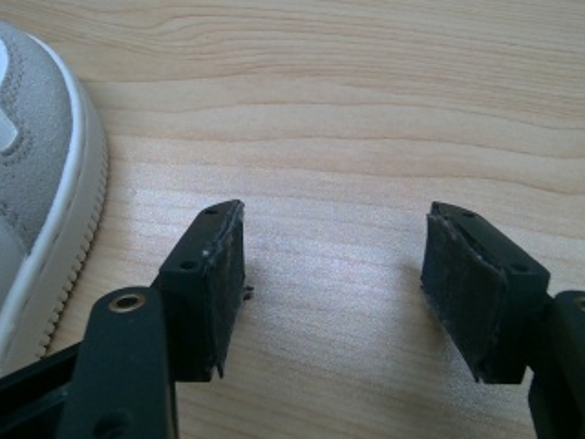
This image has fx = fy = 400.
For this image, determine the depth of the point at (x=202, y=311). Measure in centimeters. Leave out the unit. 6.8
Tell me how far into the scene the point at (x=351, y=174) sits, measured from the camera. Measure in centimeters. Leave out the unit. 12.7
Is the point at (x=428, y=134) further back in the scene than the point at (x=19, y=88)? Yes.
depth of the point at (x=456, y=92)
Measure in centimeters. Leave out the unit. 14.5
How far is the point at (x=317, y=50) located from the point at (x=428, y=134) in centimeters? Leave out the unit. 5.7
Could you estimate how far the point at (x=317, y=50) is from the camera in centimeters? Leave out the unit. 15.6
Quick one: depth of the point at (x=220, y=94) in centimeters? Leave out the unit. 14.5
